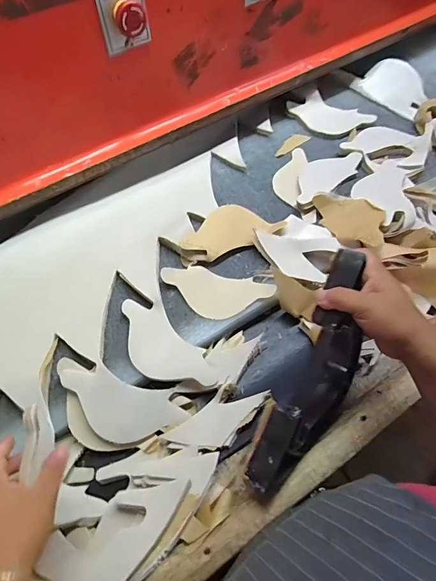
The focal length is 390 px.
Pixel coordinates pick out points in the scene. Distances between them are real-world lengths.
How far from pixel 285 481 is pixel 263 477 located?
0.05 m

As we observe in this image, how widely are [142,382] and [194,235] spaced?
0.23 meters

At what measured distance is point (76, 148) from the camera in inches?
26.22

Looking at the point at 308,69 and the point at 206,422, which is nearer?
the point at 206,422

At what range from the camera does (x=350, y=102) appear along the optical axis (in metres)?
0.79

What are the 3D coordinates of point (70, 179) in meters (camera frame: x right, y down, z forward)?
(-0.220, -0.165, 0.575)

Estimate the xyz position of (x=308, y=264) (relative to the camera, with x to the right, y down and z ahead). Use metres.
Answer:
(0.137, -0.040, 0.580)

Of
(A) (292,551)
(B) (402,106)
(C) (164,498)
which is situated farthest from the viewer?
(B) (402,106)

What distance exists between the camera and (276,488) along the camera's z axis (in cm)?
42.0

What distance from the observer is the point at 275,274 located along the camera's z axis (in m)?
0.55

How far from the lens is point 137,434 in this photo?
48.5 cm

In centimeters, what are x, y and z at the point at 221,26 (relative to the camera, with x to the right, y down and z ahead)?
(0.5, -37.7, 55.0)

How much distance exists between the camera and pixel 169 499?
0.42 meters

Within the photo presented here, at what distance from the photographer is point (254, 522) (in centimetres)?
40.6

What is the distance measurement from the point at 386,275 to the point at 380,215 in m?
0.20

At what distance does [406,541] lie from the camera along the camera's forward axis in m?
0.22

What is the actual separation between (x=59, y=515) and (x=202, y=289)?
326mm

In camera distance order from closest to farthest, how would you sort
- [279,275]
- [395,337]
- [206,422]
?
1. [395,337]
2. [206,422]
3. [279,275]

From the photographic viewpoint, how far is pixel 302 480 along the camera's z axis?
0.43 meters

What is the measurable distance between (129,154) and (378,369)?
480 millimetres

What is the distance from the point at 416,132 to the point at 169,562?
779mm

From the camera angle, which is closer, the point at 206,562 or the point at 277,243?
the point at 206,562

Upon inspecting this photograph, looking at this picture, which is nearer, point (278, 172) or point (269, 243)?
point (269, 243)
